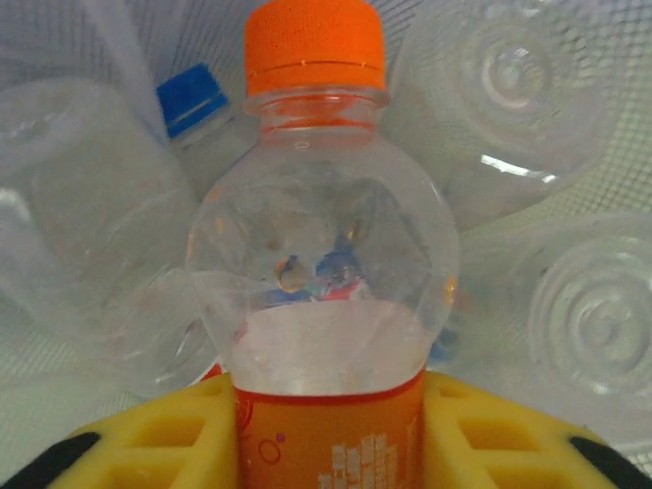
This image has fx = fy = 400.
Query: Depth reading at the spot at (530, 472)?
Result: About 56 millimeters.
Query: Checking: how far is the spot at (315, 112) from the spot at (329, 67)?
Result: About 8 millimeters.
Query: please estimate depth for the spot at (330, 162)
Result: About 72 millimeters.
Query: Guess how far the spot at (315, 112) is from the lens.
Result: About 75 millimeters.
